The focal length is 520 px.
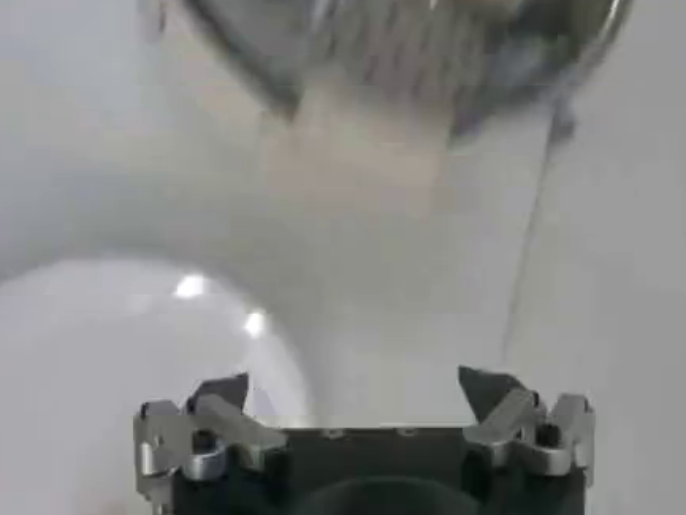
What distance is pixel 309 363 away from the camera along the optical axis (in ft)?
1.50

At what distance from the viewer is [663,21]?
64.9cm

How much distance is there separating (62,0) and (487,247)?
17.01 inches

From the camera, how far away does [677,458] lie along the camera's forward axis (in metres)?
0.65

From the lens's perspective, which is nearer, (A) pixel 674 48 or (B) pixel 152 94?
(B) pixel 152 94

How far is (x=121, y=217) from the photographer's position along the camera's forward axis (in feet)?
1.29

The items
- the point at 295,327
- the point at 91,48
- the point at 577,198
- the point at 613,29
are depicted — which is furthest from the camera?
the point at 577,198

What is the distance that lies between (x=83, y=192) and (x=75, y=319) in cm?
9.4

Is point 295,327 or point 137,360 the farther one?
point 295,327

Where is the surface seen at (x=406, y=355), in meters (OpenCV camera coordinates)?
(0.060, 0.094, 0.497)

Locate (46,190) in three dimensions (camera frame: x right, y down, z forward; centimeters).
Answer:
(-21.7, -4.9, 37.1)

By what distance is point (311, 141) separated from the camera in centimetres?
45.7

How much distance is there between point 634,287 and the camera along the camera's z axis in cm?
62.4

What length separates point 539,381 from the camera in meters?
0.56

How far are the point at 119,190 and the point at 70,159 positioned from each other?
0.133 feet

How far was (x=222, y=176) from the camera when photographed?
42.5 cm

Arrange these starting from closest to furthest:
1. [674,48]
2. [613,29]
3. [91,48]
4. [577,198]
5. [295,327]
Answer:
[613,29] < [91,48] < [295,327] < [577,198] < [674,48]

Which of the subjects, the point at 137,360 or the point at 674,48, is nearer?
the point at 137,360

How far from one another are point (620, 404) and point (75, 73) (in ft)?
2.16

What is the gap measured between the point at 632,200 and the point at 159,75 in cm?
54.7

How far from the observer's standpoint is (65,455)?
37.2cm

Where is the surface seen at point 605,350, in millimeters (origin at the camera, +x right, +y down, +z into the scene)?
(307, 109, 606)

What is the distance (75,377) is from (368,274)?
0.26 metres
